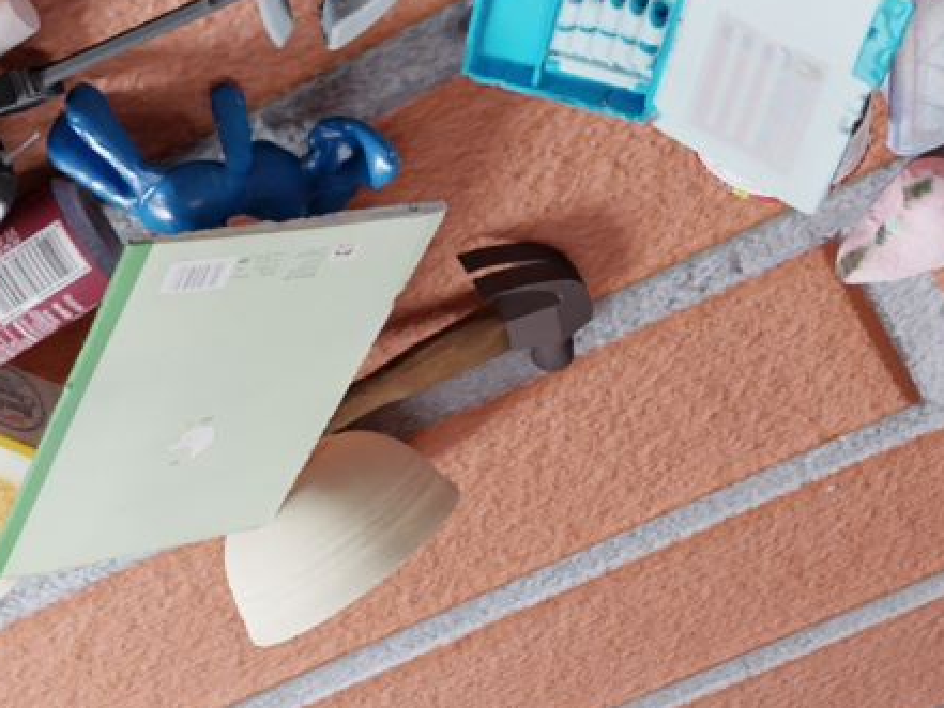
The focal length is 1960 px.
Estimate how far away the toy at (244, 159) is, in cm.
92.9
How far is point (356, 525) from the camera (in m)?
1.12
